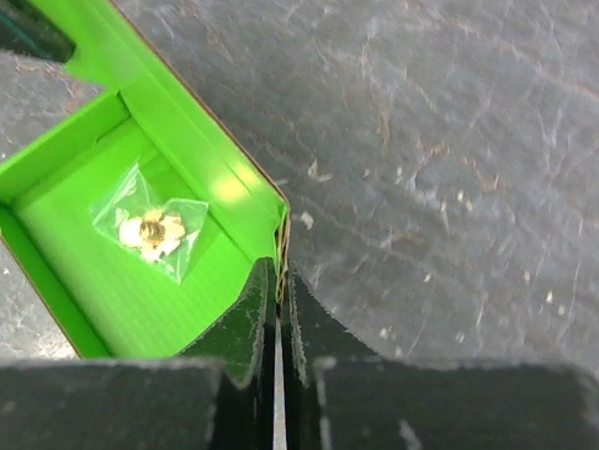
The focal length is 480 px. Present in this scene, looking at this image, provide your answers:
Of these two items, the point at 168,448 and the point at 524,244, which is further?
the point at 524,244

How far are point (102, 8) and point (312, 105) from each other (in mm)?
119

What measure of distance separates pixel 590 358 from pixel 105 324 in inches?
8.67

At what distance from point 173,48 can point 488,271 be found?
0.198 metres

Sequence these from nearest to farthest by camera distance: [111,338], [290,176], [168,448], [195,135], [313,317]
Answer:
[168,448] → [313,317] → [195,135] → [111,338] → [290,176]

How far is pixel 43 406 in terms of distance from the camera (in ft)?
0.104

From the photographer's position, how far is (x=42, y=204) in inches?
9.20

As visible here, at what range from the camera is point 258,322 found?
0.096m

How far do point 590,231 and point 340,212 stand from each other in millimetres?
117

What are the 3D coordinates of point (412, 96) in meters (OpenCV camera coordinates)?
(0.057, -0.065, 0.244)

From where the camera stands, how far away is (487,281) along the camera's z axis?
0.743 ft

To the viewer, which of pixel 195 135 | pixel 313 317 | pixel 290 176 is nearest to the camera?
pixel 313 317

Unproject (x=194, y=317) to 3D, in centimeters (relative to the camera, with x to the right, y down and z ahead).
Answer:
(-4.9, 4.2, 22.1)

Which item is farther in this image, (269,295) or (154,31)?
(154,31)

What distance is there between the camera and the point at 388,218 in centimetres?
23.4

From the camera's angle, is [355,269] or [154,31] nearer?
[355,269]

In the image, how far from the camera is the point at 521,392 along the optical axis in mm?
33

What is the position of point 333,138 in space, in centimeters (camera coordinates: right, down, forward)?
(1.7, -4.4, 24.3)

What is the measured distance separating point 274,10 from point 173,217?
0.126 metres

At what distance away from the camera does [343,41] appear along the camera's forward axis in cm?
25.2

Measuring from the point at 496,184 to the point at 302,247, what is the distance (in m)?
0.098

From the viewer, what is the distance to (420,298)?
227mm

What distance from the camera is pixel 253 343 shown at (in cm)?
8.5
